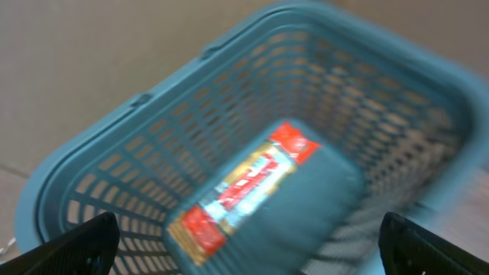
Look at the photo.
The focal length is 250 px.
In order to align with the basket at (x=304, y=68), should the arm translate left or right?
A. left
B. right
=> B
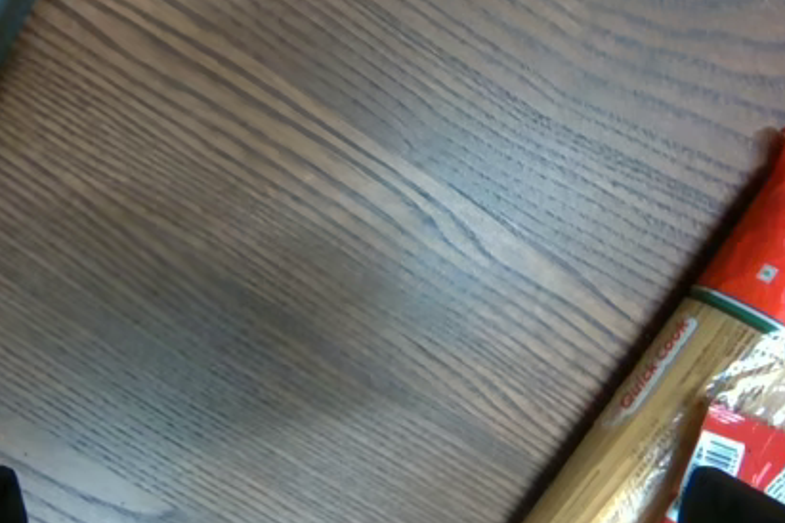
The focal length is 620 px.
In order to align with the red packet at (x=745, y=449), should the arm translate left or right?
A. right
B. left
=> A
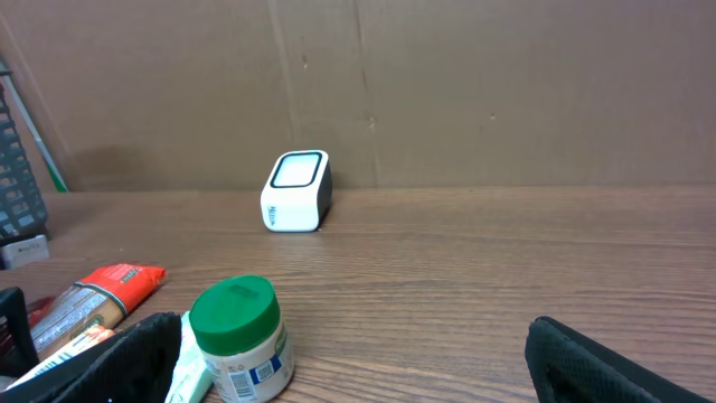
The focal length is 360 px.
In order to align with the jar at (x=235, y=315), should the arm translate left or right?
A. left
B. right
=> A
